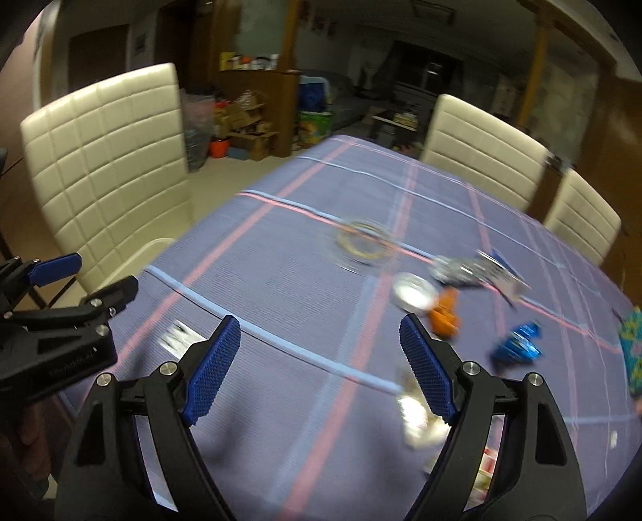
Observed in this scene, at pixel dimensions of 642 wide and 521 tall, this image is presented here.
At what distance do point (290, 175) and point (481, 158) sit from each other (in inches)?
23.40

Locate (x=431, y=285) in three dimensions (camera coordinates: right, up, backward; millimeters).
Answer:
(119, -30, -248)

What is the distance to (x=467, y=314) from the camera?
8.80 inches

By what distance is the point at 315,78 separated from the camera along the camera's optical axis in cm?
223.8

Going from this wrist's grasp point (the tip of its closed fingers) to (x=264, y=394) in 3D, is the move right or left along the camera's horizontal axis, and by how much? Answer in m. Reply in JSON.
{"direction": "left", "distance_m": 0.039}

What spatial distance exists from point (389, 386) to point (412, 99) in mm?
6309

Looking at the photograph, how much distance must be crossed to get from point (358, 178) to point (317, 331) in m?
0.298

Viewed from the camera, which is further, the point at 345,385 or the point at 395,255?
the point at 395,255

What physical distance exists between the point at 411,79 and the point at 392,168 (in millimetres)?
5909

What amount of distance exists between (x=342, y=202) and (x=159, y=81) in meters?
0.502

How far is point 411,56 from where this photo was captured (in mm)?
3963

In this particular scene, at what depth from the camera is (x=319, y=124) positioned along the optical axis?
2402mm

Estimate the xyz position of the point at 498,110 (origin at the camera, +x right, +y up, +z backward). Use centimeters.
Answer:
(320.4, 262.9, -298.1)

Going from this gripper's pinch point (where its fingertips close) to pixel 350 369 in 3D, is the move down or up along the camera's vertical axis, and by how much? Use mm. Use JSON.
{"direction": "down", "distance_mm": 48}

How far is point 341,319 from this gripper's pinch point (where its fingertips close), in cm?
7.7

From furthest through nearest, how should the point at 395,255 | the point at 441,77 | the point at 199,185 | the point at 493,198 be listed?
the point at 441,77, the point at 199,185, the point at 493,198, the point at 395,255

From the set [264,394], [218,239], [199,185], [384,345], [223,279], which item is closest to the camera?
[264,394]

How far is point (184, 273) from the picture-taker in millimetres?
208

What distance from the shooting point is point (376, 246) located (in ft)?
0.916

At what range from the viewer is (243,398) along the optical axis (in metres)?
0.142

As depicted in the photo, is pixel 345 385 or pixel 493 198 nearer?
pixel 345 385

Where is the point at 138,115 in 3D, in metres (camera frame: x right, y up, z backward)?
(-0.393, 0.306, -0.358)

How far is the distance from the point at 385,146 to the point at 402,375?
10.919ft

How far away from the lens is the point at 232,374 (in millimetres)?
153

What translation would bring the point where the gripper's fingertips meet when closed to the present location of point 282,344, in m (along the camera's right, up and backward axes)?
(-0.030, -0.030, -0.049)

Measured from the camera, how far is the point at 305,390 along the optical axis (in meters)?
0.154

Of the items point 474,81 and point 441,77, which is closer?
point 474,81
